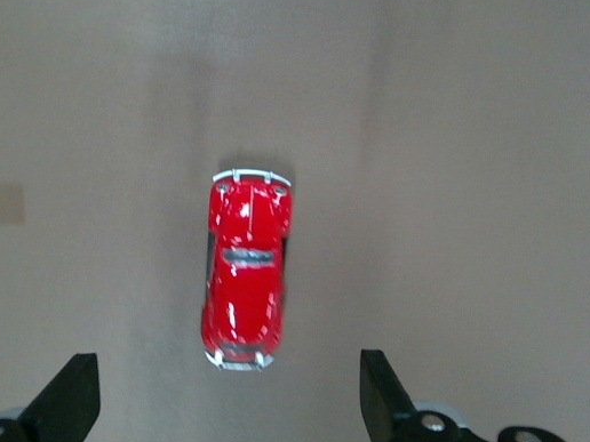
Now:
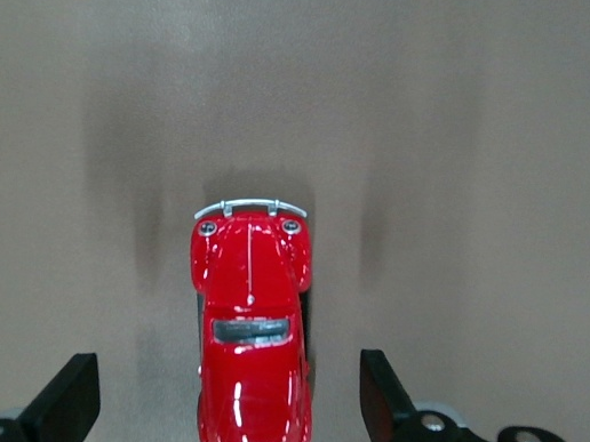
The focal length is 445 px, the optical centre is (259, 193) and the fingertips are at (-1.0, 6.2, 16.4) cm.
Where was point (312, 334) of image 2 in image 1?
[287, 270]
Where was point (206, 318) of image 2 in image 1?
[217, 248]
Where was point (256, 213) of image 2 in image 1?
[256, 180]
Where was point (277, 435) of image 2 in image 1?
[256, 333]
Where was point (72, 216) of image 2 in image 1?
[122, 172]
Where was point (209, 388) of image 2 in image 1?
[214, 297]
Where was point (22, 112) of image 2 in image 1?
[93, 94]
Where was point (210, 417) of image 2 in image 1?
[212, 317]
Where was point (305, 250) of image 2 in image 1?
[288, 209]
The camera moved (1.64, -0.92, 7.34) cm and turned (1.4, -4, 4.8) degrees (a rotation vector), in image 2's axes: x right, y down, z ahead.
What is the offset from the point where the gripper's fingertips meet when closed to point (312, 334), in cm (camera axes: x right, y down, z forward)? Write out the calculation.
Same point in image 1: (287, 270)
Lens distortion: small
Without the rotation = (287, 270) rotated by (-1.4, 4, -4.8) degrees = (325, 278)
Disparity in y = 278 - 334 = -56 px
Pixels from centre = 278 - 193 = 85 px
Depth = (focal length × move down - pixels from centre × move ahead) / disparity = (445 × (-0.92) - 85 × 7.34) / (-56) = (-409.4 - 623.9) / (-56) = -1033.3 / (-56) = 18.5 cm
Right of the camera = (x - centre x) × depth / focal length = (312 - 259) × 18.5 / 445 = 2.2 cm
Down from the camera = (y - centre y) × depth / focal length = (334 - 193) × 18.5 / 445 = 5.9 cm
From the fingertips = (right, down, depth) - fingertips = (2.2, 5.9, 18.5) - (-1.0, 6.2, 16.4) = (3.2, -0.3, 2.1) cm
If I closed now, would that point be between the fingertips? no
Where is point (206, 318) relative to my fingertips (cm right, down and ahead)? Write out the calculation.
Same point in image 1: (217, 248)
Lens distortion: small
Without the rotation = (217, 248) rotated by (-1.4, 4, -4.8) degrees = (253, 261)
Disparity in y = 261 - 318 = -57 px
Pixels from centre = 261 - 193 = 68 px
Depth = (focal length × move down - pixels from centre × move ahead) / disparity = (445 × (-0.92) - 68 × 7.34) / (-57) = (-409.4 - 499.12) / (-57) = -908.52 / (-57) = 15.9 cm
Right of the camera = (x - centre x) × depth / focal length = (206 - 259) × 15.9 / 445 = -1.9 cm
Down from the camera = (y - centre y) × depth / focal length = (318 - 193) × 15.9 / 445 = 4.5 cm
From the fingertips = (right, down, depth) - fingertips = (-1.9, 4.5, 15.9) - (-1.0, 6.2, 16.4) = (-0.9, -1.7, -0.5) cm
If I closed now, would that point be between the fingertips? maybe
